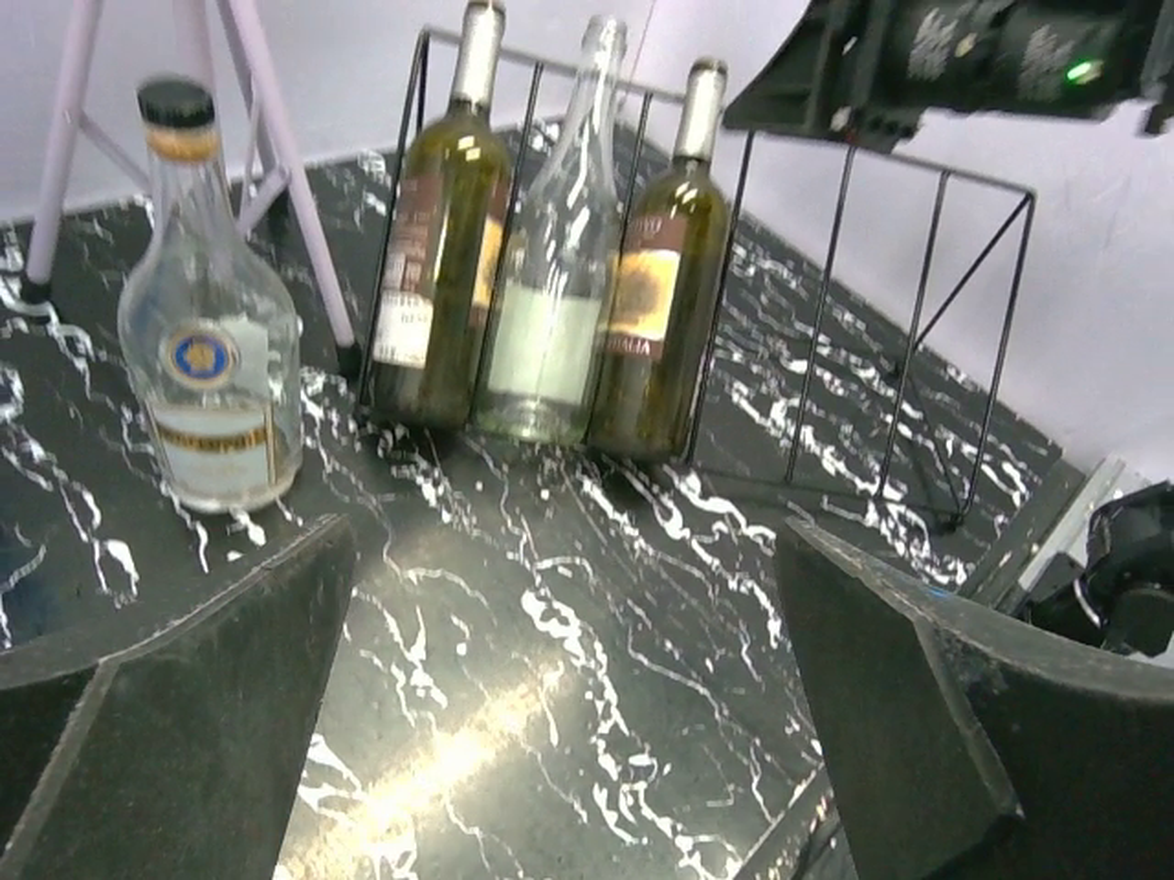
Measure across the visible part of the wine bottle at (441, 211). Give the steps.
True size ~ 7.1 cm
Edge pixels: (398, 204), (503, 223)
Size in the image = sqrt((503 - 398)**2 + (223 - 204)**2) = 107 px
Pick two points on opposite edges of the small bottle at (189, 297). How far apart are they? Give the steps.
True size ~ 7.9 cm
Edge pixels: (118, 317), (276, 275)
Size in the image = sqrt((276 - 118)**2 + (317 - 275)**2) = 163 px
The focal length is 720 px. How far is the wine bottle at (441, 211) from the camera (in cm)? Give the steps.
Depth = focal length * true size / size in the image = 720 * 7.1 / 107 = 47.8 cm
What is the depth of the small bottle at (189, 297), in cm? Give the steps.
Depth = focal length * true size / size in the image = 720 * 7.9 / 163 = 34.9 cm
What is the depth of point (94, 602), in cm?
40.4
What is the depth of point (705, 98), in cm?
51.4
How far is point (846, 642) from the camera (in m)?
0.113
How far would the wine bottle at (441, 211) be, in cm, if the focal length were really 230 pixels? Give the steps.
Depth = focal length * true size / size in the image = 230 * 7.1 / 107 = 15.3 cm
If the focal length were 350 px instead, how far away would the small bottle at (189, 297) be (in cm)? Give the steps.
Depth = focal length * true size / size in the image = 350 * 7.9 / 163 = 17.0 cm
